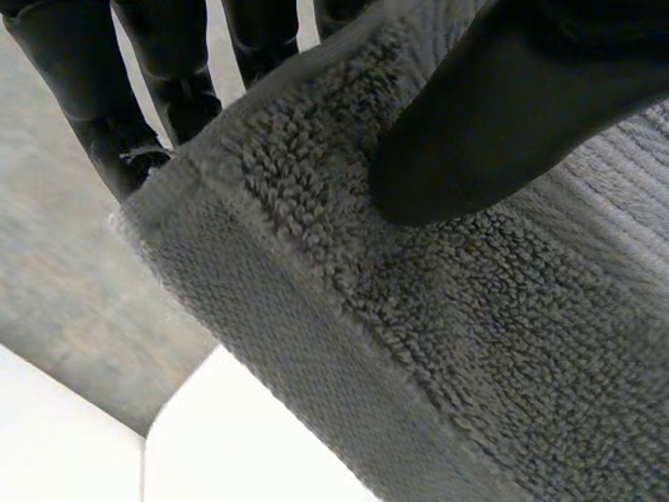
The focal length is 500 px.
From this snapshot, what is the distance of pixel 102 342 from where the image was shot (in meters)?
0.616

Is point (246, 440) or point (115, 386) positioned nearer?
point (246, 440)

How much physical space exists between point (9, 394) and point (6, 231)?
7.24 inches

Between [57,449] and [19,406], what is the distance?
6.1 cm

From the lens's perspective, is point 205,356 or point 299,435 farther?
point 205,356

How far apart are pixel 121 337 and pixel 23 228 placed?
0.565 feet

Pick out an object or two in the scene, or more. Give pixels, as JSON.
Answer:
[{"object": "towel", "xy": [425, 337]}]

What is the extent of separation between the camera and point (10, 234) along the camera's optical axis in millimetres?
561

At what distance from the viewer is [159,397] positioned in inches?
25.64

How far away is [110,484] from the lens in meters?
0.500

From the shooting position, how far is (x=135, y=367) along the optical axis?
2.084 feet

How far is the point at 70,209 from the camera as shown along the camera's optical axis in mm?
578

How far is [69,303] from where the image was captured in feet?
1.951

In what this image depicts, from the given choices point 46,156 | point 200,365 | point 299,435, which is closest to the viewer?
point 299,435

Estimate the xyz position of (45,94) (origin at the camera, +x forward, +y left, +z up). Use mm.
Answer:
(550, 322, 174)

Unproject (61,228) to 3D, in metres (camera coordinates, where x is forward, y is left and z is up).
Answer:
(0.578, 0.321, 0.027)

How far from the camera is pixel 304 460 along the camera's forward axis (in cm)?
36.8

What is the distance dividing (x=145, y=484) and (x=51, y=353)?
0.664ft
